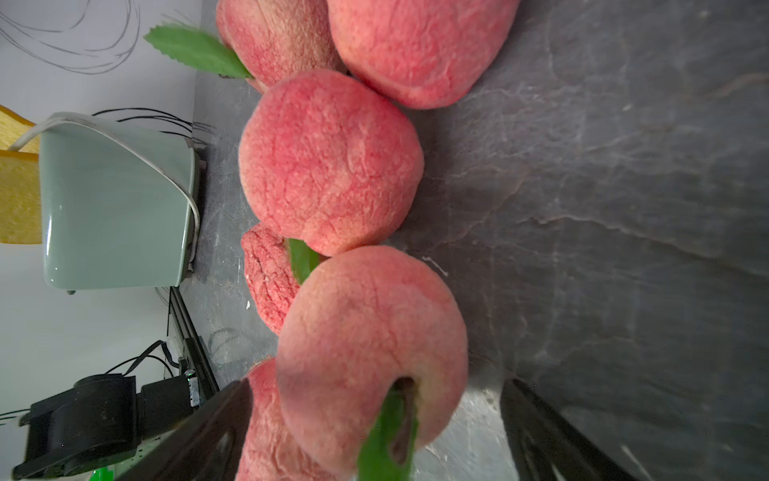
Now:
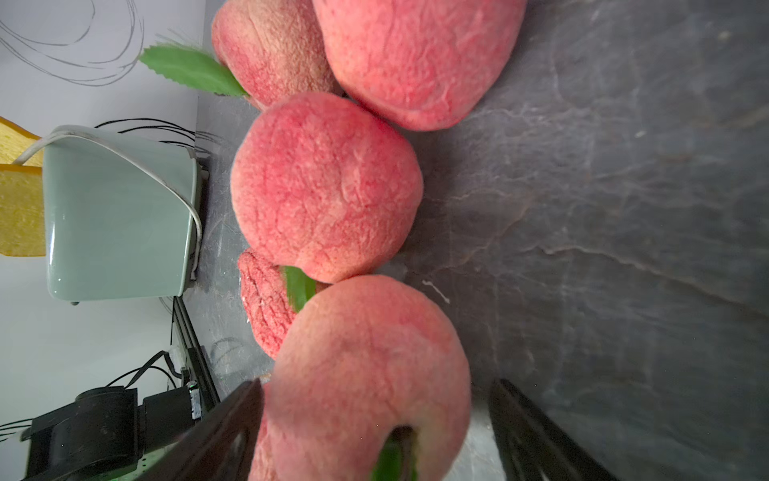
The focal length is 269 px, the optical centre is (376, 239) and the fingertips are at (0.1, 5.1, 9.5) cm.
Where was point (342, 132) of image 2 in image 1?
[348, 105]
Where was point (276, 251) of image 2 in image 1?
[284, 222]
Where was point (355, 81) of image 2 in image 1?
[360, 58]
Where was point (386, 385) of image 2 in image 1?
[390, 337]
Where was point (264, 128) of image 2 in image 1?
[273, 101]
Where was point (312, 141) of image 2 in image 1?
[319, 113]
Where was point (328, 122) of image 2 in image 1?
[335, 95]
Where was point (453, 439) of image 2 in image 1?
[451, 393]
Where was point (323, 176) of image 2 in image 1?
[330, 147]
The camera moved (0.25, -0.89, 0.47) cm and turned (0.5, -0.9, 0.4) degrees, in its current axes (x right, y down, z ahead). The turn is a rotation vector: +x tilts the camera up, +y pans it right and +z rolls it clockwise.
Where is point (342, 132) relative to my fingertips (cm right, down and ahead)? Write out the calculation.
Match in image 1: (348, 105)
Lens distortion: small, but non-square pixels can throw off triangulation
Estimated depth ≈ 8.5 cm
Right of the camera ≈ -1.1 cm
Down from the camera ≈ -3.1 cm
From the fingertips = (right, down, depth) − fingertips = (-1.1, -3.1, 8.5) − (0.1, 5.1, 9.5) = (-1.2, -8.2, -1.0) cm
Between the fingers? no
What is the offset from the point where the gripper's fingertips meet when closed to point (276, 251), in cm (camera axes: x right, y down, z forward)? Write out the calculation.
Match in image 1: (284, 222)
Lens distortion: small
Without the rotation = (284, 222) rotated by (-0.5, 0.9, -0.4) degrees = (289, 225)
Shift in y = 225 − 251 = -26 px
Pixels from centre = 225 − 239 = -14 px
Depth = (focal length × move down − pixels from centre × move ahead) / shift = (269 × (-0.89) − (-14) × 0.47) / (-26) = (-239.41 − (-6.58)) / (-26) = -232.83 / (-26) = 9.0 cm
Right of the camera = (x − centre x) × depth / focal length = (276 − 376) × 9.0 / 269 = -3.3 cm
Down from the camera = (y − centre y) × depth / focal length = (251 − 239) × 9.0 / 269 = 0.4 cm
From the fingertips = (right, down, depth) − fingertips = (-3.3, 0.4, 9.0) − (0.1, 5.1, 9.5) = (-3.4, -4.7, -0.5) cm
Between the fingers? no
